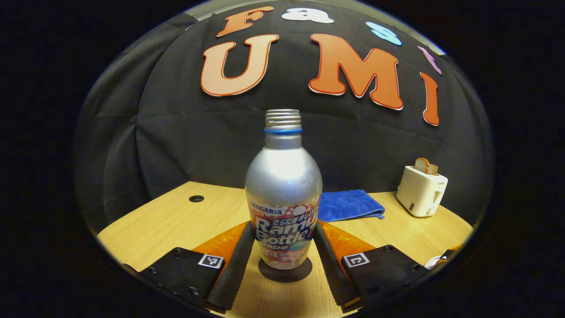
Input: In this picture, how far from the camera is the spot at (281, 90)? Tell me briefly.
Output: Depth: 410 millimeters.
Input: Tell me how far it is between the spot at (346, 153) and the spot at (369, 132). Tell me briefly.
Output: My estimate is 123 millimeters.
Input: Along the viewing direction, how far away is the spot at (201, 116)? Tell me briefly.
Output: Close to 448 millimeters.
Input: i need the depth for the spot at (369, 132)
Tell me briefly.
Output: Approximately 413 millimeters.
Input: How much distance lies between the spot at (183, 210) and the spot at (201, 116), point to point? Tell me briefly.
Output: 385 millimeters
Input: From where this photo was taken, how far away is the spot at (390, 149)? Tell me briefly.
Output: Depth: 433 millimeters.
Input: How far is the spot at (355, 210) from where the picture was taken? Tell me briefly.
Output: 357 millimeters.
